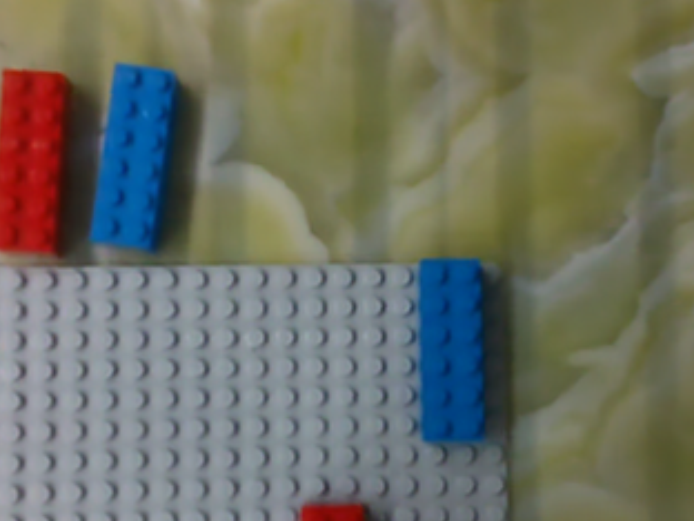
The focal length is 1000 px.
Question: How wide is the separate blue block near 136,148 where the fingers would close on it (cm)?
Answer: 1.7 cm

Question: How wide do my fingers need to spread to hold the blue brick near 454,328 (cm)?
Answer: 1.6 cm

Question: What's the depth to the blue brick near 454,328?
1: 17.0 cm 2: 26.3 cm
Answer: 2: 26.3 cm

